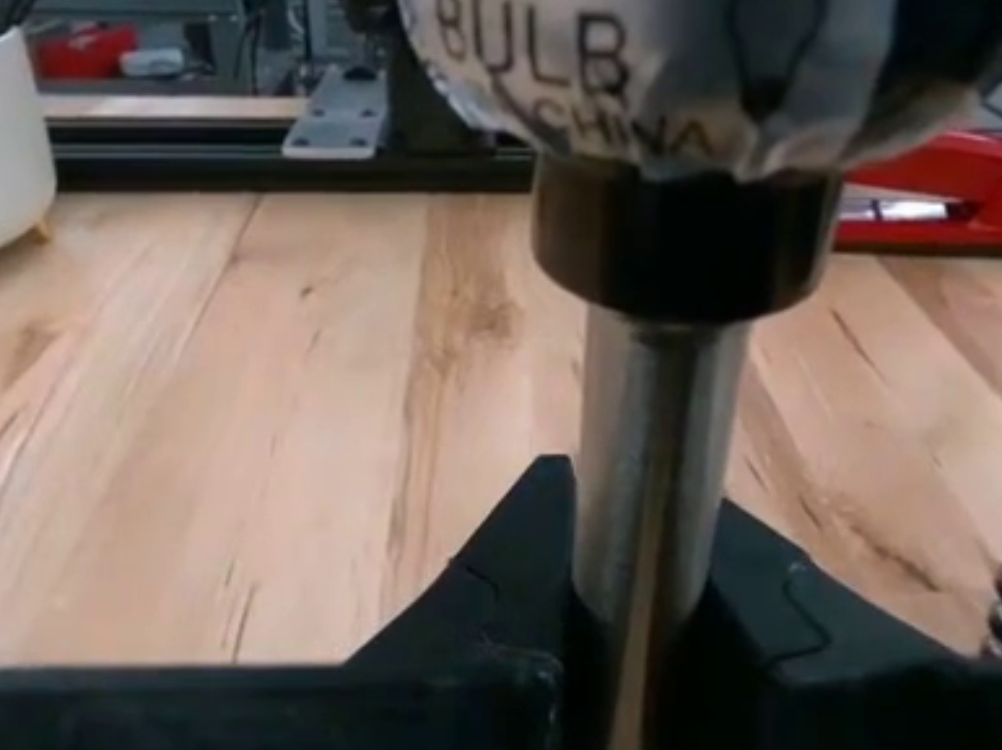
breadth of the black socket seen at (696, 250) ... 1.0 centimetres.
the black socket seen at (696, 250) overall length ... 2.2 centimetres.
